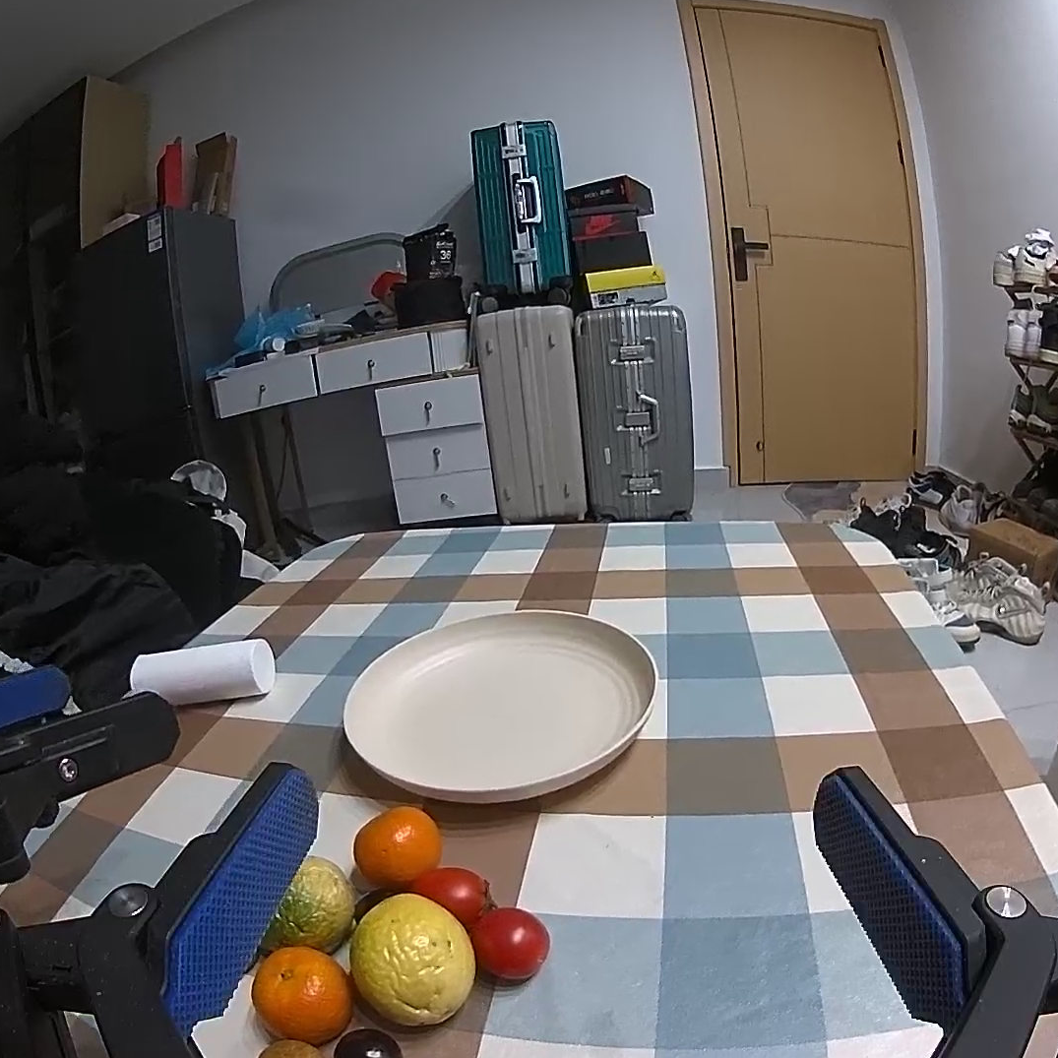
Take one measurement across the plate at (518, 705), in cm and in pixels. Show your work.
True size ≈ 19.5 cm
Edge pixels: (345, 730), (656, 686)
Apparent size = √((656 − 345)² + (730 − 686)²) = 314 px
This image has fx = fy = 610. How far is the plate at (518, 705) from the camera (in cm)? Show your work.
Distance from the camera = focal length × true size ÷ apparent size = 610 × 19.5 ÷ 314 = 37.9 cm
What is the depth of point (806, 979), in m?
0.197
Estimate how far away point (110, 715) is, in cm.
11.9
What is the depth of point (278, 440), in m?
2.289
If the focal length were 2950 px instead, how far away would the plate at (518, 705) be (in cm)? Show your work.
Distance from the camera = focal length × true size ÷ apparent size = 2950 × 19.5 ÷ 314 = 183.2 cm
